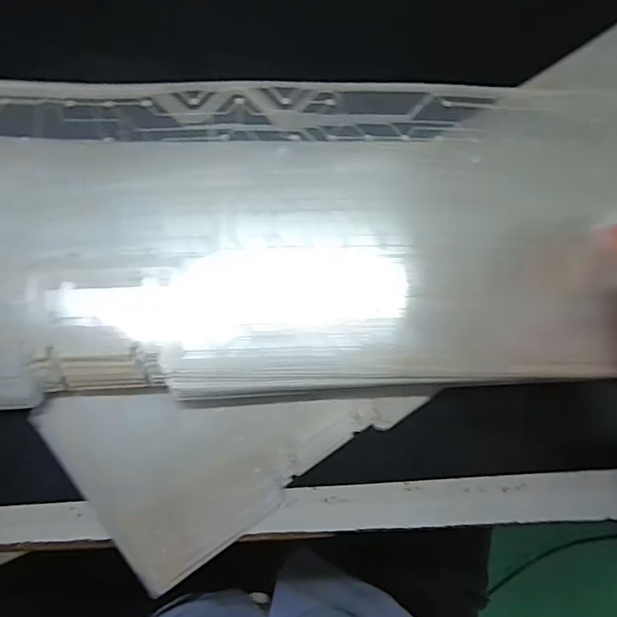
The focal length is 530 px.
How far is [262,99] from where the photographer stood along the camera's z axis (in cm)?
27.4

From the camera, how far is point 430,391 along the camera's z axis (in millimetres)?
286

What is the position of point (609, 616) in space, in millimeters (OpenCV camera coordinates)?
(657, 676, 1127)

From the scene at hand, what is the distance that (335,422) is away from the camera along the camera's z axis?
0.274 m

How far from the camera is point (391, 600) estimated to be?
1.539 feet

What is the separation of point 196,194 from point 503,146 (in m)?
0.161

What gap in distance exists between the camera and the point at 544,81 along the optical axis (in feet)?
1.042

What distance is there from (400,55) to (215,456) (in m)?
0.312

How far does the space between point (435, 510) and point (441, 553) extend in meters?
0.298

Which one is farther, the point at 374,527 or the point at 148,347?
the point at 374,527

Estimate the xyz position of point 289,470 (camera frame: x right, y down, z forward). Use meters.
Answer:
(-0.010, 0.084, 0.270)

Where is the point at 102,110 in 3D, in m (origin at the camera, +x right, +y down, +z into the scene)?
(-0.102, -0.097, 0.270)

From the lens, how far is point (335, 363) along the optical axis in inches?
10.21

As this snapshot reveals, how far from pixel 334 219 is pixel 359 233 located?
0.014 metres

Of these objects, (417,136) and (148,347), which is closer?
(148,347)

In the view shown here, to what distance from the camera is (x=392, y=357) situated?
0.262 meters

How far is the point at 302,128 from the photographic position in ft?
0.897

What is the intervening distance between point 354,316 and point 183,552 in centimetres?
14.3

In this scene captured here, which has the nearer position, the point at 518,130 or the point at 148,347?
the point at 148,347

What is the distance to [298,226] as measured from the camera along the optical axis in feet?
0.866

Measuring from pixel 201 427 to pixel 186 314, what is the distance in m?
0.060
